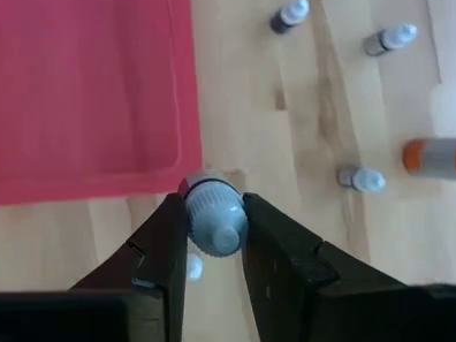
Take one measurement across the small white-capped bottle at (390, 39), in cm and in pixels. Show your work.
Actual span: about 4.4 cm
Endpoints: (364, 48), (417, 31)
Span in pixels = sqrt((417 - 364)^2 + (48 - 31)^2) = 56 px
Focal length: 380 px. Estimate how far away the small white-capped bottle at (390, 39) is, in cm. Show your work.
Distance from the camera = focal length * actual span / span in pixels = 380 * 4.4 / 56 = 29.9 cm
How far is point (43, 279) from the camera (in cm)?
30.3
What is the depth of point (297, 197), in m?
0.326
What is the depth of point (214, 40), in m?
0.316
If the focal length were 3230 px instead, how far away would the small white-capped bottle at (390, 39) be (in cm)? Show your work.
Distance from the camera = focal length * actual span / span in pixels = 3230 * 4.4 / 56 = 253.8 cm
